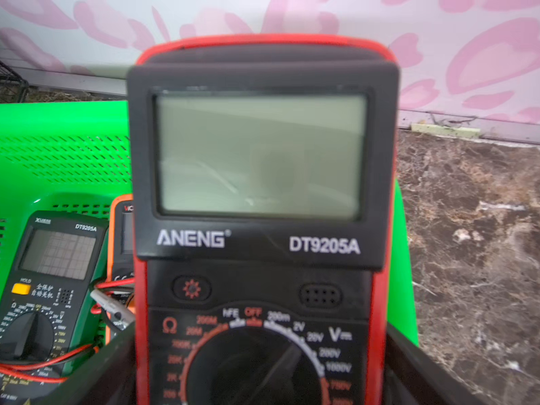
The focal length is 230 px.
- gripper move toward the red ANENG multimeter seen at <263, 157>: 0.00 m to the right, 0.07 m up, 0.00 m forward.
